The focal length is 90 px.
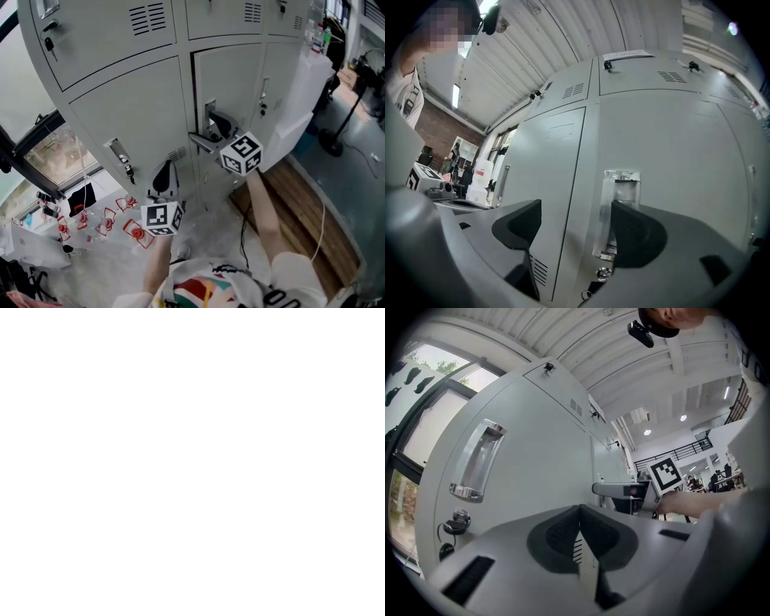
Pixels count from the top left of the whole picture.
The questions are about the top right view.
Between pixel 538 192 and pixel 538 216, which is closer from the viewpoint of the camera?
pixel 538 216

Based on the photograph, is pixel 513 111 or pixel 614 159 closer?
pixel 614 159

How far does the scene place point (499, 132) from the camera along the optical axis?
2.69 m

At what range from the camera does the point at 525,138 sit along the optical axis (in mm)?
242

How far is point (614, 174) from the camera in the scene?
10.8cm

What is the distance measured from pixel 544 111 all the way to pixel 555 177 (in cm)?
22.1

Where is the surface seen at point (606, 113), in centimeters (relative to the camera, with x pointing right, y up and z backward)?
(5.7, 7.6, -15.2)

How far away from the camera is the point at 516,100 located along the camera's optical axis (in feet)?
5.67

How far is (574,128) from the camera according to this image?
172mm

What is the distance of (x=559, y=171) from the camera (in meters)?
0.14

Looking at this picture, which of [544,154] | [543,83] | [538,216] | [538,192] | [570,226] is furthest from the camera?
[543,83]

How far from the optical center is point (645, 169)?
0.306ft

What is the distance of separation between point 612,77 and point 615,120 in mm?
173

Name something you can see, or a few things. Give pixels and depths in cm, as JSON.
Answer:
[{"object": "handle", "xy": [620, 193], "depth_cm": 10.0}]

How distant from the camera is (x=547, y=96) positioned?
0.31m

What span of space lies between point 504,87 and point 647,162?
8.296ft

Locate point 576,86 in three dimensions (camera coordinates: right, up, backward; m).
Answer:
(0.003, 0.220, -0.248)

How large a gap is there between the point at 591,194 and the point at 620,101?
0.17 m
